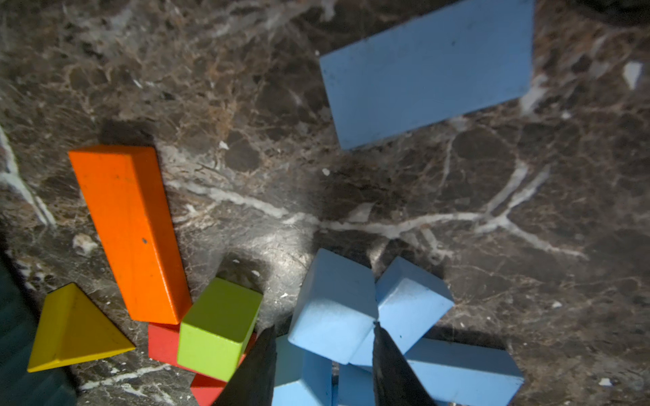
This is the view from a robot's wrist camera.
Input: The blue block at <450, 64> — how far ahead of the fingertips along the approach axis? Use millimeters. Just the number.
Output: 19
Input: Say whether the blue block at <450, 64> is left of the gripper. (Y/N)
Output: N
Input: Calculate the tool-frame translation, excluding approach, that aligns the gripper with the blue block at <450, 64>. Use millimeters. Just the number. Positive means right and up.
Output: (39, 94)
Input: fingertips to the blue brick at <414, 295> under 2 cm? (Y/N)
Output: N
